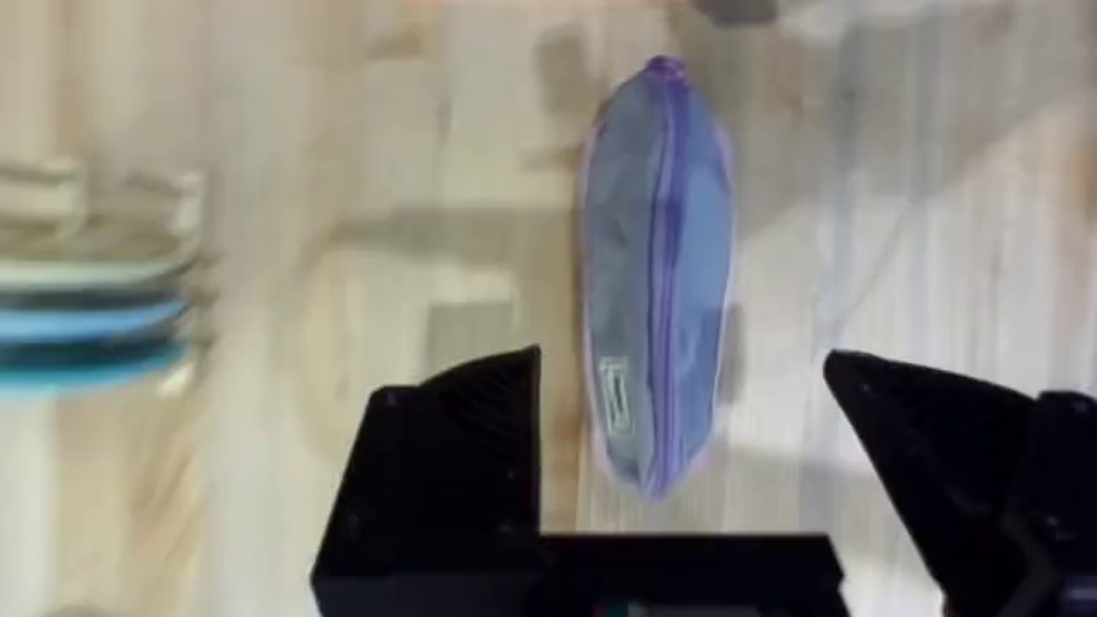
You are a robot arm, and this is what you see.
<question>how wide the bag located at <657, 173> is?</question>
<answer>About 7.6 cm, judging by the image.</answer>
